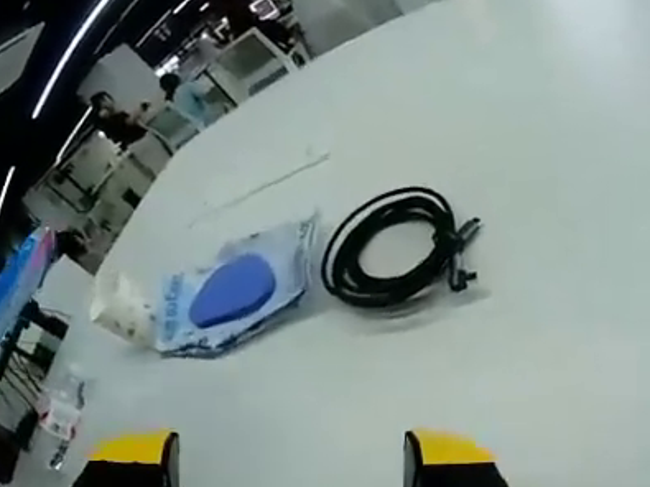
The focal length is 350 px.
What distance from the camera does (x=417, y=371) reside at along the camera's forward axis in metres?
0.190

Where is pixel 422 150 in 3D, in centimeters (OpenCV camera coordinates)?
(9.8, -9.3, 33.1)

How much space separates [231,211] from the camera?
49.3 centimetres

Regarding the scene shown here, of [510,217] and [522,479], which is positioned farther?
[510,217]

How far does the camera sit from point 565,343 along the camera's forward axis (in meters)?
0.149

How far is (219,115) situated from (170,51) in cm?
106.5

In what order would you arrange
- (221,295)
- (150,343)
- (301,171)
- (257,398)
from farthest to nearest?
(301,171)
(150,343)
(221,295)
(257,398)

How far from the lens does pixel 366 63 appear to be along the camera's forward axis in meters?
0.620

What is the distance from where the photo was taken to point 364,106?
0.479 meters

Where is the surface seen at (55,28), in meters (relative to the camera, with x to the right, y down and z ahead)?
(-2.950, -2.631, 2.513)

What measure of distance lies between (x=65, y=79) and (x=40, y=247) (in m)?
5.712

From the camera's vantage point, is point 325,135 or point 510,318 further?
point 325,135

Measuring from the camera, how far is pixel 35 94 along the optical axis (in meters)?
3.264

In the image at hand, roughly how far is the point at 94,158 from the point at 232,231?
5336 millimetres

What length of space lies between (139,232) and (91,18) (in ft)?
14.181

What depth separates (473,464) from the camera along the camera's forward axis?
0.078 m

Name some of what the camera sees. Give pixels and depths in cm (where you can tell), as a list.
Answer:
- long white strip [257, 191]: 48.5 cm
- coiled black cable [397, 244]
- paper cup [117, 308]: 33.5 cm
- table [594, 142]

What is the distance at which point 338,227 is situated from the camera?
0.298 meters
